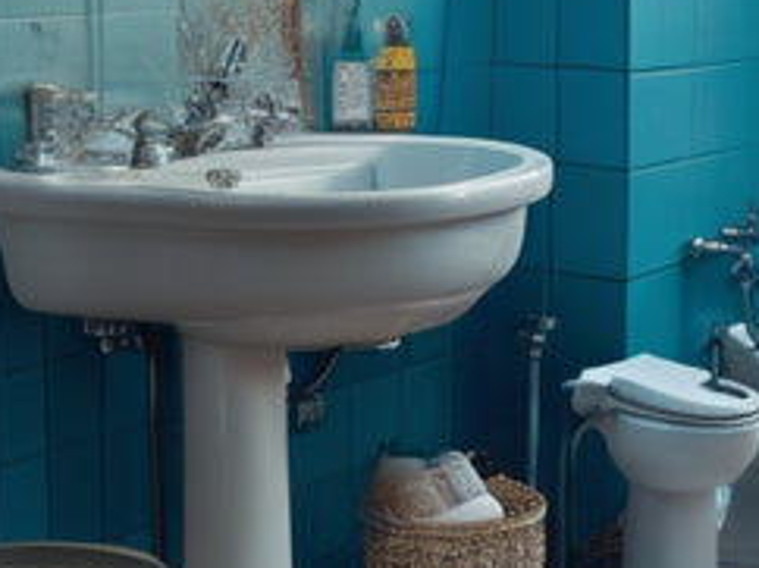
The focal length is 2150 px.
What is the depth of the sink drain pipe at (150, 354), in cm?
320.8
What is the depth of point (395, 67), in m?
3.74
